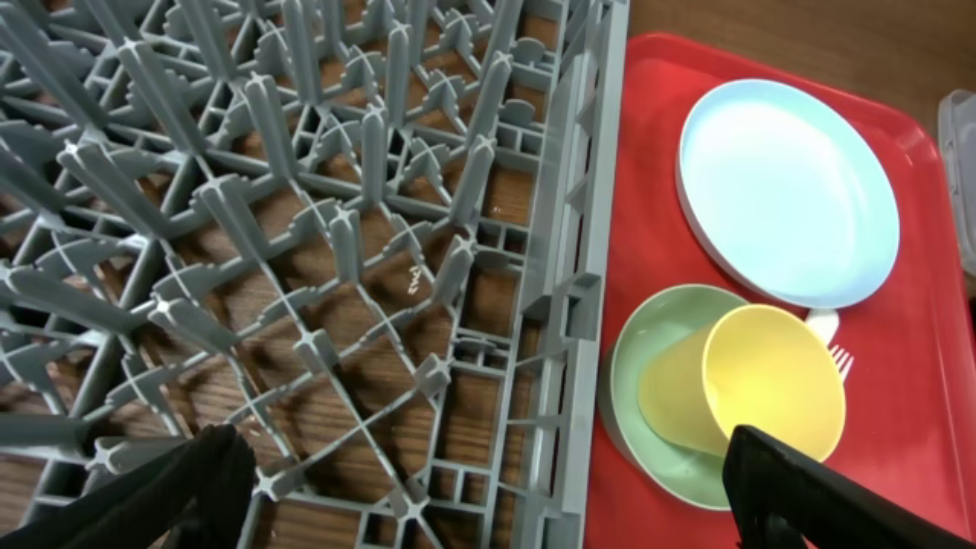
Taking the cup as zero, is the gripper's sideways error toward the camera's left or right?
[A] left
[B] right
A
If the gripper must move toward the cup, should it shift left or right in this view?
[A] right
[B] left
A
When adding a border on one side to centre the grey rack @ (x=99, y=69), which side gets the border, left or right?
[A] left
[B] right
A
